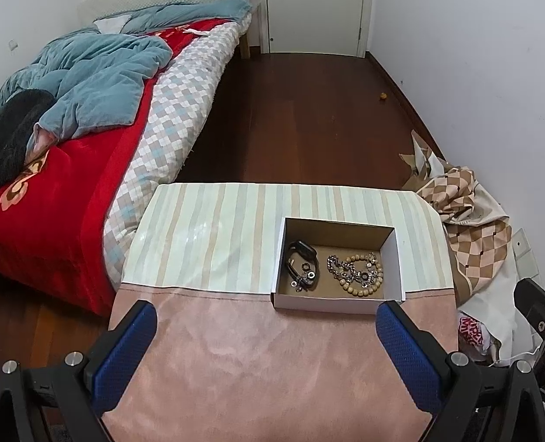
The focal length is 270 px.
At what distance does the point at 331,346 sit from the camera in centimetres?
35.1

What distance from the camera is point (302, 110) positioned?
1.456 metres

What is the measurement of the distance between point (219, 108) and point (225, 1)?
81.3 centimetres

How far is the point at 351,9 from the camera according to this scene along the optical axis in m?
1.617

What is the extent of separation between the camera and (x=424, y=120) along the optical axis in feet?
4.198

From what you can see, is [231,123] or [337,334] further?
[231,123]

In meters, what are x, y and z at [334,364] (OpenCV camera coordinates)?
(0.090, 0.204, 0.335)

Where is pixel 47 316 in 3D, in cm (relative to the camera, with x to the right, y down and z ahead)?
(-90.9, 38.5, 74.0)

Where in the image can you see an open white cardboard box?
(332, 305)

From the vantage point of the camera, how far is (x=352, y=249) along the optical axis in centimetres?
43.8

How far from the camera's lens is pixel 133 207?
479 mm

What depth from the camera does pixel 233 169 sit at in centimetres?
118.0

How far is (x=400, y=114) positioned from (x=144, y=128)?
4.912ft

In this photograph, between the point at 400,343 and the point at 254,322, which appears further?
the point at 254,322

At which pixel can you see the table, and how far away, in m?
[254,386], 0.319 m

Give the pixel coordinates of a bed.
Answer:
[68, 173]

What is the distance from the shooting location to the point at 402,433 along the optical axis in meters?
0.262

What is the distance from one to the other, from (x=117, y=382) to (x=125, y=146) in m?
0.604

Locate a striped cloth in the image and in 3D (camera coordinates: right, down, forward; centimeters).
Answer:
(211, 241), at (-10.6, 3.6, 45.2)

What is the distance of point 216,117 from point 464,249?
136.9cm

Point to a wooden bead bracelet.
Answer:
[372,283]

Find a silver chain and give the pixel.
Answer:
(343,268)

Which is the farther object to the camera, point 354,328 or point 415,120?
point 415,120
